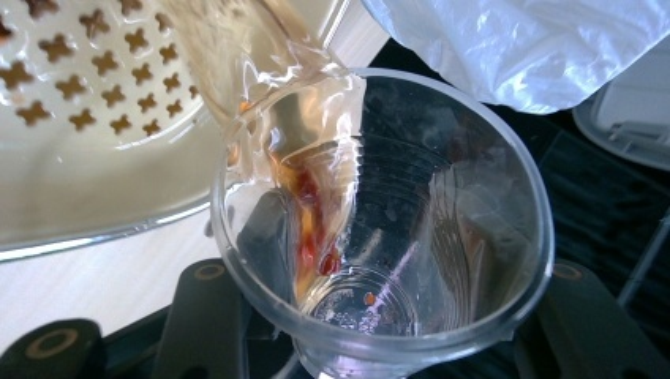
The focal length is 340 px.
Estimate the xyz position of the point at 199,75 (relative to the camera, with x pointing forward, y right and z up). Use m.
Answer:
(0.123, -0.048, 0.041)

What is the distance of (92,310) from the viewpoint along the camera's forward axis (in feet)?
1.118

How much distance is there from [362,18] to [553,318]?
17.96 inches

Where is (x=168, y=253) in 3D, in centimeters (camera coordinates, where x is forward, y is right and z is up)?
(39.7, -19.3, -7.5)

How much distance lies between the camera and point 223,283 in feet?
0.229

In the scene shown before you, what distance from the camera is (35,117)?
0.090 metres

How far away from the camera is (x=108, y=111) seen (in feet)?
0.348

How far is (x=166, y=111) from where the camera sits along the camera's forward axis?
126 mm

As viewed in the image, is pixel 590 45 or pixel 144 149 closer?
pixel 144 149

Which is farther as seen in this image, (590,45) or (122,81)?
(590,45)

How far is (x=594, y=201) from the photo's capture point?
155.9 cm

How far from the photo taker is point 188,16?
108 millimetres

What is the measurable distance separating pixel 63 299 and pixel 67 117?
281 millimetres

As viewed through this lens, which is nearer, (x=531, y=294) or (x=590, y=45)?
(x=531, y=294)

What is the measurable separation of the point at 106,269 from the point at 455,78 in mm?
343

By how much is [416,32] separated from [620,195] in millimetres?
1823

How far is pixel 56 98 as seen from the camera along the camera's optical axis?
0.091m
